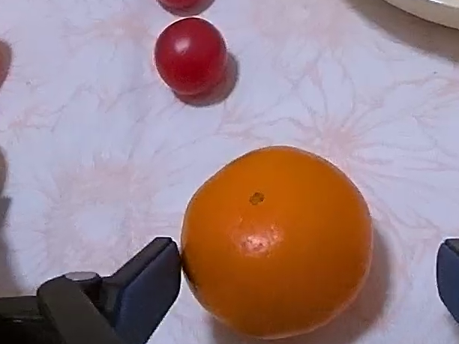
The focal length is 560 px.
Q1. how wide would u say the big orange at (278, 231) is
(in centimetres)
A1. about 5.7 centimetres

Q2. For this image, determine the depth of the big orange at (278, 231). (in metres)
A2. about 0.149 metres

